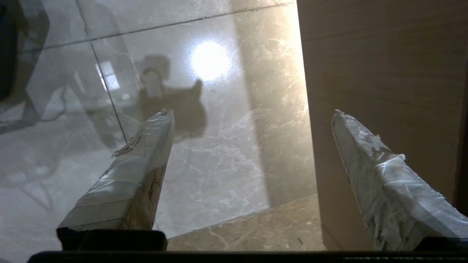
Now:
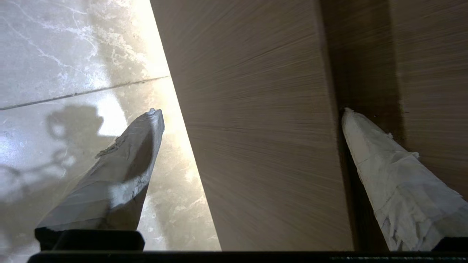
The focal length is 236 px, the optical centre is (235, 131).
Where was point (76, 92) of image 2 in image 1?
[205, 16]
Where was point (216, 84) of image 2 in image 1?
out of view
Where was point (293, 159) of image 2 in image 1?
[422, 38]
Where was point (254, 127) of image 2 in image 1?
[387, 20]
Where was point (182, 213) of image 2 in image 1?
[275, 131]
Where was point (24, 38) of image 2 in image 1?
out of view
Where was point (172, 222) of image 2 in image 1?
[266, 136]
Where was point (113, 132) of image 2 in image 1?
[229, 52]
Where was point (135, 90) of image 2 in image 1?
[250, 17]
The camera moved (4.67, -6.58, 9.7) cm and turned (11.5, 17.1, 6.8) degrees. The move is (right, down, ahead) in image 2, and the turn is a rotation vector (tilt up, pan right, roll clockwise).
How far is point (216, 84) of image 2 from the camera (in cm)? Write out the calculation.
Match in image 1: out of view, so can't triangulate
Estimated depth: about 20.8 cm
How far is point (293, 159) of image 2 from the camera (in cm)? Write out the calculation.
Match in image 1: (422, 38)
Lens distortion: small
Without the rotation = (422, 38) rotated by (-11.5, -17.1, -6.8) degrees = (314, 86)
Shift in y = 86 - 159 = -73 px
Pixels from centre = 86 - 131 = -45 px
Depth = (focal length * move down - pixels from centre * move ahead) / shift = (236 * (-6.58) - (-45) * 9.7) / (-73) = (-1552.88 - (-436.5)) / (-73) = -1116.38 / (-73) = 15.3 cm
